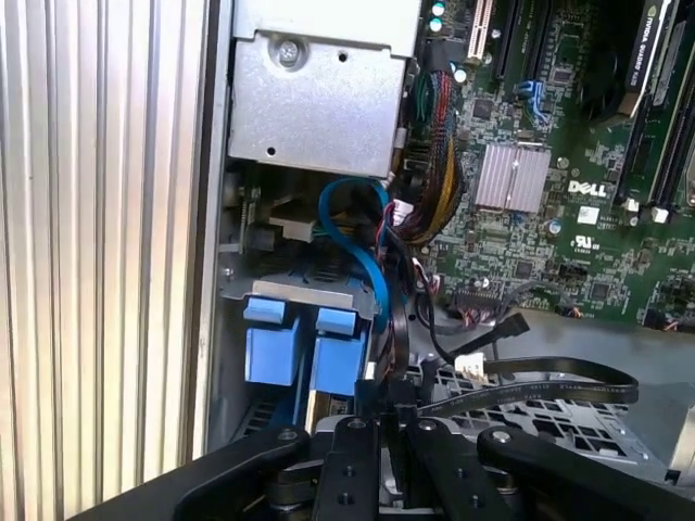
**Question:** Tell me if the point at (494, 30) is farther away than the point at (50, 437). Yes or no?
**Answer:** No

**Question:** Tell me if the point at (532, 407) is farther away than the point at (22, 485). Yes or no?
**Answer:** No

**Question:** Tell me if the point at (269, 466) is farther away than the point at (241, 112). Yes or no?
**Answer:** No

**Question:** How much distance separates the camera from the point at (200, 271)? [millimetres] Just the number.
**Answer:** 173

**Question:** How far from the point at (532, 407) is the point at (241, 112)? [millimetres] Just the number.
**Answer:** 271

